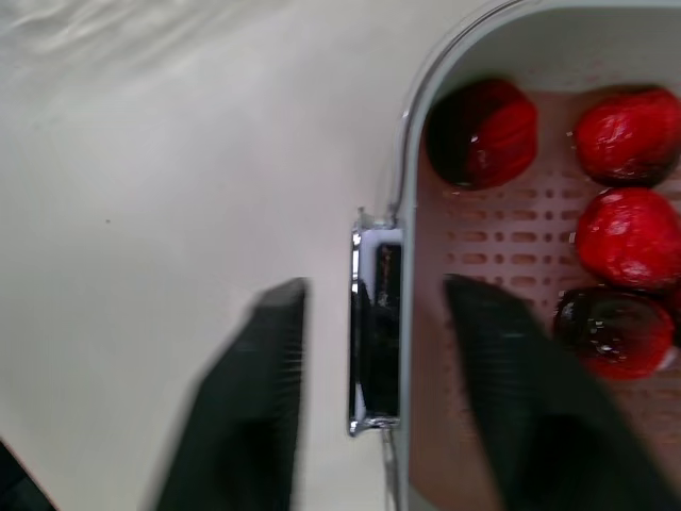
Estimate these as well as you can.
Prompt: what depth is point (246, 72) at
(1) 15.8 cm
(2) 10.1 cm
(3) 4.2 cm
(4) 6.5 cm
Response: 1

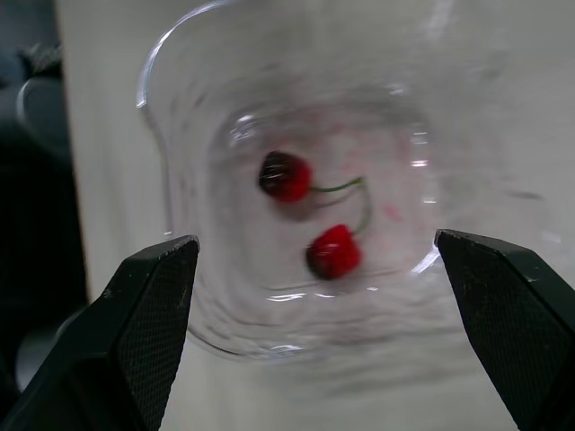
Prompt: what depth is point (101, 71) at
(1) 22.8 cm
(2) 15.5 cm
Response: 1

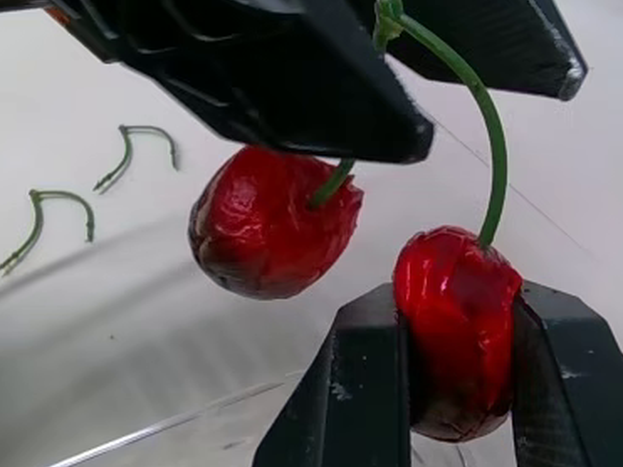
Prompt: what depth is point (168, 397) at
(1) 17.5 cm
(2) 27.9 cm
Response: 2

